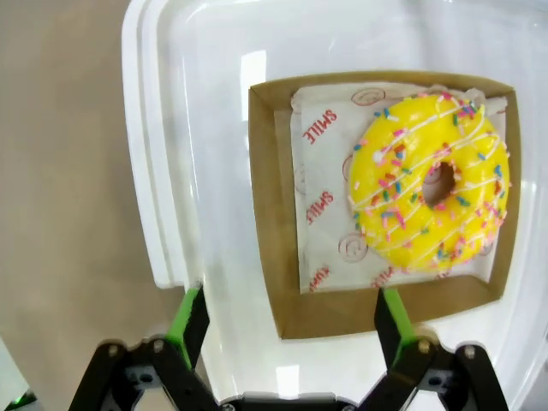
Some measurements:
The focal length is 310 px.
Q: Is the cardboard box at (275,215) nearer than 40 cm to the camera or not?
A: yes
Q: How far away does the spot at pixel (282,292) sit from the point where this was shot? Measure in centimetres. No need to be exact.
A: 17
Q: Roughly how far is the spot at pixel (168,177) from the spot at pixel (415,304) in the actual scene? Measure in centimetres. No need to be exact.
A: 16
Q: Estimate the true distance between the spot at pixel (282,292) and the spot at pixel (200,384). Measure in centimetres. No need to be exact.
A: 9
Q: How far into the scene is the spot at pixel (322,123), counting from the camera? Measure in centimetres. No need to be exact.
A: 16
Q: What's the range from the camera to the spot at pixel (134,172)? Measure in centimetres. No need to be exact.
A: 15
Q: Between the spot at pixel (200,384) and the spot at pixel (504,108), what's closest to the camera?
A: spot at pixel (200,384)
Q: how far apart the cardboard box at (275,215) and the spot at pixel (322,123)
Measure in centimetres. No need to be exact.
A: 6
